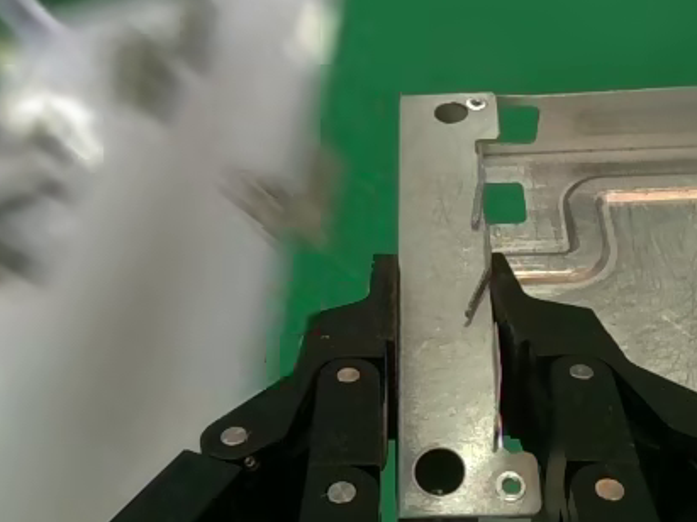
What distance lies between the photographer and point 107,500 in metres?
0.365

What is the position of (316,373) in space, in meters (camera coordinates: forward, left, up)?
(0.124, 0.005, -0.019)

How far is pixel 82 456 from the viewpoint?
0.383 m

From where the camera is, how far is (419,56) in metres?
0.433

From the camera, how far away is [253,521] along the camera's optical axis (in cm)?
10.8

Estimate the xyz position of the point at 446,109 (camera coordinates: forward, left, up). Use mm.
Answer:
(189, -26, 39)

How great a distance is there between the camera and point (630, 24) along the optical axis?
15.60 inches

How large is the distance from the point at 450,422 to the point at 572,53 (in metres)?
0.318

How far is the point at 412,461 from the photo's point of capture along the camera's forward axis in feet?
0.430

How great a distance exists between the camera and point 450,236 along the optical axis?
0.532ft

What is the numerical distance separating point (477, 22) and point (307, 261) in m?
0.177

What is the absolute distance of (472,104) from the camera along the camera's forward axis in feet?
0.615

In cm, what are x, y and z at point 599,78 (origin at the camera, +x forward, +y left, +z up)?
(38.4, -13.3, 9.7)

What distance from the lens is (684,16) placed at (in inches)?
15.22
